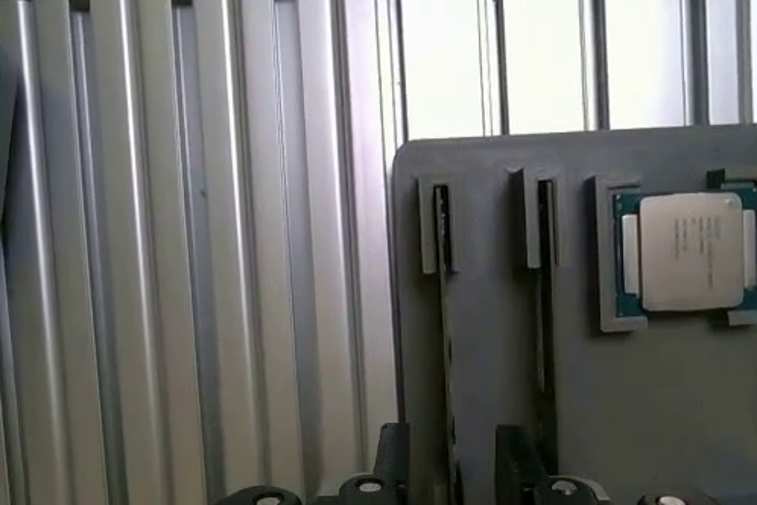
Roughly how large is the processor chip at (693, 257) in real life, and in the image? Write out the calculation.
Real size ~ 4.2 cm
Opposite edges: (693, 193), (693, 309)
Apparent size = 309 - 193 = 116 px
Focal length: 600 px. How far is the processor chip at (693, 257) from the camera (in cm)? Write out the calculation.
Distance from the camera = focal length * real size / apparent size = 600 * 4.2 / 116 = 21.7 cm
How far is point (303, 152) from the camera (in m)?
0.237
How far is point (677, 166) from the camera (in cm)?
22.8
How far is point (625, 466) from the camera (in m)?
0.232
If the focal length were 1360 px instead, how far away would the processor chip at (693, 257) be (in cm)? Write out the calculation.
Distance from the camera = focal length * real size / apparent size = 1360 * 4.2 / 116 = 49.2 cm
